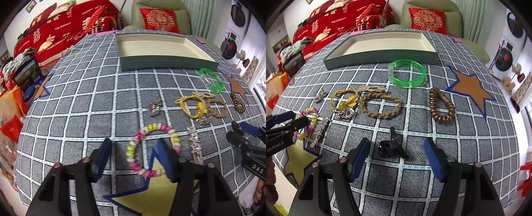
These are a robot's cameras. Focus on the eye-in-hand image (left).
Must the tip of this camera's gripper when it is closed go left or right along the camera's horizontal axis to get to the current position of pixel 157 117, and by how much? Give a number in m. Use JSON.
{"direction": "right", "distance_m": 0.034}

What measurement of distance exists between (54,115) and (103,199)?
0.155 m

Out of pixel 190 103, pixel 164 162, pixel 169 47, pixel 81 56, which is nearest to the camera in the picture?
pixel 164 162

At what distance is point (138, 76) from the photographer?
190mm

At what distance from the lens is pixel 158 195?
0.088m

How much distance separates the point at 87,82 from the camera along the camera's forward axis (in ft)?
0.609

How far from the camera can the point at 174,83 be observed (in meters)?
0.183

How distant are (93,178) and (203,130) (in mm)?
156

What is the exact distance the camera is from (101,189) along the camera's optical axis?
0.300 feet

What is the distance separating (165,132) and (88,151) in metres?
0.105

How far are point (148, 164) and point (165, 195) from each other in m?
0.046

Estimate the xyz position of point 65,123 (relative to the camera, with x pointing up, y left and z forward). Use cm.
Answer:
(-1.5, 10.9, 13.7)

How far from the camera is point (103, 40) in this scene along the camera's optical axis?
0.327m

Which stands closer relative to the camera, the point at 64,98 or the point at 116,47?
the point at 64,98

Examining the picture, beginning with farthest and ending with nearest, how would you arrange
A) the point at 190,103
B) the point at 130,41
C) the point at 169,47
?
the point at 130,41 → the point at 169,47 → the point at 190,103

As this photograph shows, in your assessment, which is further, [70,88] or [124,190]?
[70,88]

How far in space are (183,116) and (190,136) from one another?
3.3cm

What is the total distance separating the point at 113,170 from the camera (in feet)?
0.348

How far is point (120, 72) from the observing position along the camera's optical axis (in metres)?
0.199

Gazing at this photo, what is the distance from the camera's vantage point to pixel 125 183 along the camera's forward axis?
0.098 m

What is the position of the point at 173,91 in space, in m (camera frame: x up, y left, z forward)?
(0.039, -0.069, 0.170)

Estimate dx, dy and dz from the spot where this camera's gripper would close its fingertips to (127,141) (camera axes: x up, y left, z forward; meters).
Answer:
(0.000, 0.008, -0.006)

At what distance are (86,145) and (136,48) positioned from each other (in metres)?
0.288

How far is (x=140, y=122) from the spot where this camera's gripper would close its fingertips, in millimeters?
26

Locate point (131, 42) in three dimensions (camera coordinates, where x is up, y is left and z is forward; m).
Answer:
(0.255, 0.008, 0.300)

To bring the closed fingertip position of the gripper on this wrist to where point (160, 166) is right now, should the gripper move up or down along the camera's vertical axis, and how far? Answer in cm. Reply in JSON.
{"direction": "down", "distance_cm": 2.8}

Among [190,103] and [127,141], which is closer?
[127,141]
